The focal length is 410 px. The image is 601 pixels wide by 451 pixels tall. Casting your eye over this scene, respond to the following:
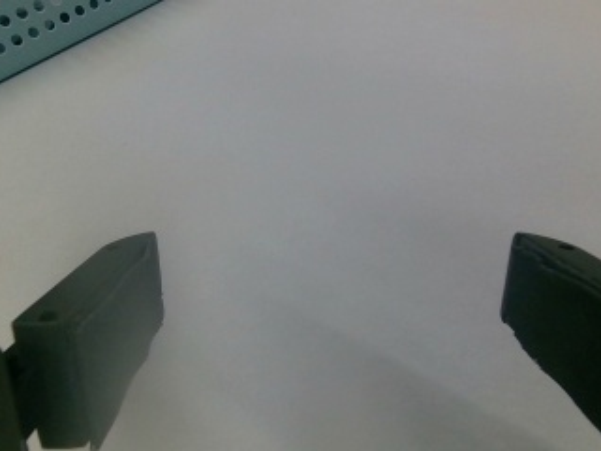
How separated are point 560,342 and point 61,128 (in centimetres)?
30.1

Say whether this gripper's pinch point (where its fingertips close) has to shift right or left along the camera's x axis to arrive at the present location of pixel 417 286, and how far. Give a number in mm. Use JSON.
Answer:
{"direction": "right", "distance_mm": 39}

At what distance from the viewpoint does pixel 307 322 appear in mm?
157

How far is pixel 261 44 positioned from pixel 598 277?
0.958 feet

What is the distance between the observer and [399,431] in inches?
5.08

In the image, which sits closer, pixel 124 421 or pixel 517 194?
pixel 124 421

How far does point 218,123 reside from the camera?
252 millimetres

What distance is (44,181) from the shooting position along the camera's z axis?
23.7cm

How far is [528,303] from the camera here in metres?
0.086

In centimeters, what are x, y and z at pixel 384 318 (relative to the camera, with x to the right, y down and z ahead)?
(3.1, 3.5, 15.4)

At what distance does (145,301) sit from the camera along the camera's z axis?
3.37 inches

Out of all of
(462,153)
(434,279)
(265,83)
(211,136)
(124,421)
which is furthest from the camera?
(265,83)

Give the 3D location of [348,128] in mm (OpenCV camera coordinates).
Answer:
(27, -55, 231)

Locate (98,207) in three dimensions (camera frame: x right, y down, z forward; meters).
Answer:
(-0.108, -0.010, 0.216)

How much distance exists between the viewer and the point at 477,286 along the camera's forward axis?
0.517 ft

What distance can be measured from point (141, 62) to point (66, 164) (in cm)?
11.9

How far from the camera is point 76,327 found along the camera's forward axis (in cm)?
6.0

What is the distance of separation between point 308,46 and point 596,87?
18.2 centimetres

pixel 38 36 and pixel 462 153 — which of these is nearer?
pixel 462 153

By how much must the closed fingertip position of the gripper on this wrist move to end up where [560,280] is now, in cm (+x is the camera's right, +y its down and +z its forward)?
(4.2, 0.4, -3.5)

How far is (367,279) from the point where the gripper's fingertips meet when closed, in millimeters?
60

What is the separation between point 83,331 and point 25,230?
0.619 ft

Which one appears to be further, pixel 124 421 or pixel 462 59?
pixel 462 59

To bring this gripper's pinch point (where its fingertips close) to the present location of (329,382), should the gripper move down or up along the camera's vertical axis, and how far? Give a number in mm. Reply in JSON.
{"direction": "down", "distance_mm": 48}

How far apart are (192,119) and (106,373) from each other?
8.40 inches

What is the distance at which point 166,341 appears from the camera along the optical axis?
16.0 cm

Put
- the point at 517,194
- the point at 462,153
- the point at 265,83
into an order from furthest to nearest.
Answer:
1. the point at 265,83
2. the point at 462,153
3. the point at 517,194
